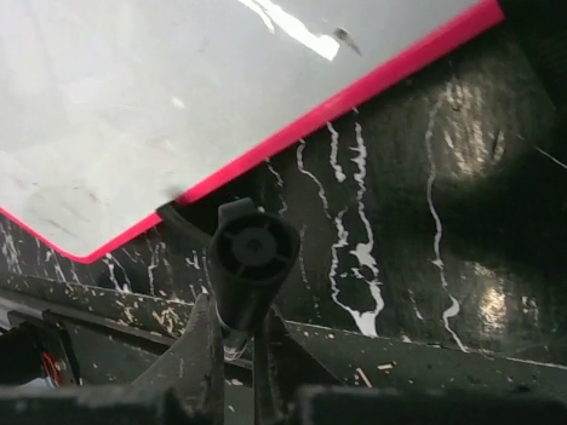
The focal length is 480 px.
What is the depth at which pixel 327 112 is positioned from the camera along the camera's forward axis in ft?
0.46

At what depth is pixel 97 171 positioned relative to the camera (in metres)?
0.22

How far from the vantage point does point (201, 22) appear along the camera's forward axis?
0.432 feet

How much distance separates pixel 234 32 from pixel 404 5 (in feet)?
0.15

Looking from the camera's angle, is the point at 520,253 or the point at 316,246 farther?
the point at 316,246

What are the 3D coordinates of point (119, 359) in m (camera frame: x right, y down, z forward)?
(-0.136, 0.122, 0.378)

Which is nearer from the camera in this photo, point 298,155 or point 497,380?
point 497,380

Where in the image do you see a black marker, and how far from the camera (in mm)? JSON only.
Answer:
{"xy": [251, 254], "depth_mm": 68}

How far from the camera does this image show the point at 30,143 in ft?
0.72

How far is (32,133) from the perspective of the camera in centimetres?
21.2

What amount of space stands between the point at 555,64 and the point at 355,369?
147mm

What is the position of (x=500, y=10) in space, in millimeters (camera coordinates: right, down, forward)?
(41, -38, 96)

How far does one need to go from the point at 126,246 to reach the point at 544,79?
268 mm

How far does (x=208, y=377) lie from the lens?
0.276 feet

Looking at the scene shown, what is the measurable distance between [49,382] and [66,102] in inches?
18.01

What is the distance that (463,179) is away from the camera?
0.15 metres

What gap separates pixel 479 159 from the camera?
0.14m

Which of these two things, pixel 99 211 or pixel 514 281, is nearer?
pixel 514 281
